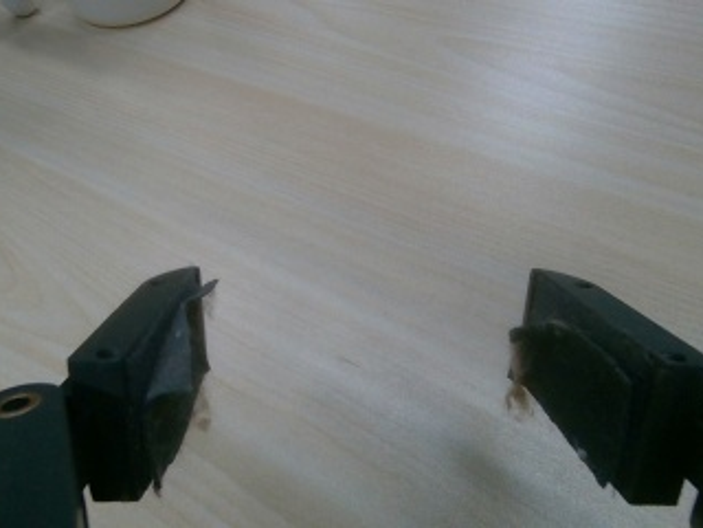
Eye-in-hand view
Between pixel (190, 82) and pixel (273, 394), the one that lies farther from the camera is pixel (190, 82).
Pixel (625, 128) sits 0.184 m from the camera.
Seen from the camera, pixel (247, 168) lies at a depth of 0.184 m.
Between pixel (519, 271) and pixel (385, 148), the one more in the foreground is pixel (519, 271).
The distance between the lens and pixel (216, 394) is 0.136 m.
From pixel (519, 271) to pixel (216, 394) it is 0.100 m.
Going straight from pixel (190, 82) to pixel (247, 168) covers 0.067 m.
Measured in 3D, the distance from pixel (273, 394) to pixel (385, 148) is 0.103 m.
